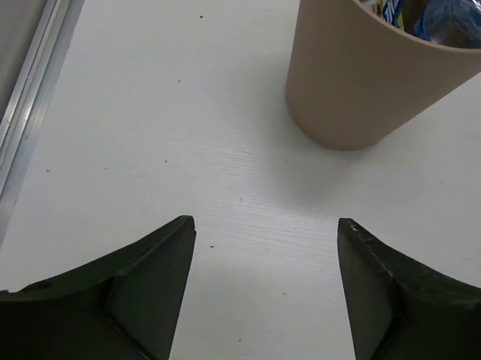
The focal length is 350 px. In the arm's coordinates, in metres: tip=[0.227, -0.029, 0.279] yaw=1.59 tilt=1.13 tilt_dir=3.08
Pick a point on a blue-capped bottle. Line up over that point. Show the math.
Blue-capped bottle: pixel (480, 10)
Where the gripper would land: (238, 254)
Gap right in the picture: about 0.146 m
Gap up in the picture: about 0.149 m
Picture right, in the arm's axes = (cos(yaw), sin(yaw)) = (cos(1.59), sin(1.59)) = (-0.019, 1.000)
Picture up, in the arm's axes = (-sin(yaw), cos(yaw)) = (-1.000, -0.019)
Move = gap right * picture right + gap up * picture up = 0.146 * (-0.019, 1.000) + 0.149 * (-1.000, -0.019) = (-0.152, 0.143) m
Target = tip + move = (0.227, -0.029) + (-0.152, 0.143) = (0.075, 0.114) m
Length of the move = sqrt((-0.152)^2 + 0.143^2) = 0.209 m
Lined up to begin with (within 0.02 m)? 0.209 >= 0.02, so no
